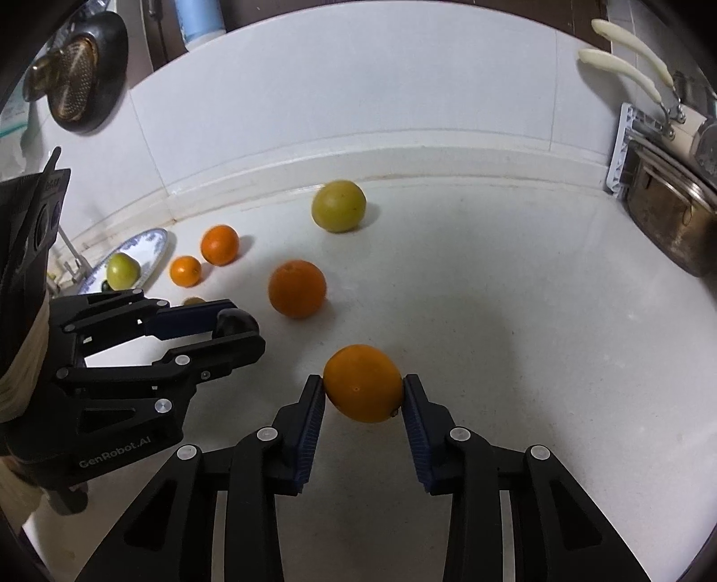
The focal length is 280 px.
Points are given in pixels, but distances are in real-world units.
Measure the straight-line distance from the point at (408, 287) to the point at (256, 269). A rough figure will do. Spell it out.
Fourteen centimetres
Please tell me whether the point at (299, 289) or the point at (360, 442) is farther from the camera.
The point at (299, 289)
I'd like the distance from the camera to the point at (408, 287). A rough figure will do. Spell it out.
Twenty centimetres
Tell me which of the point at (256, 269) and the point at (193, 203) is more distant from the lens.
The point at (193, 203)
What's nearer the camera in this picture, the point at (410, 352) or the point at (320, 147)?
The point at (410, 352)
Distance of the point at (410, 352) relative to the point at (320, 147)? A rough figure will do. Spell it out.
Twenty-eight centimetres
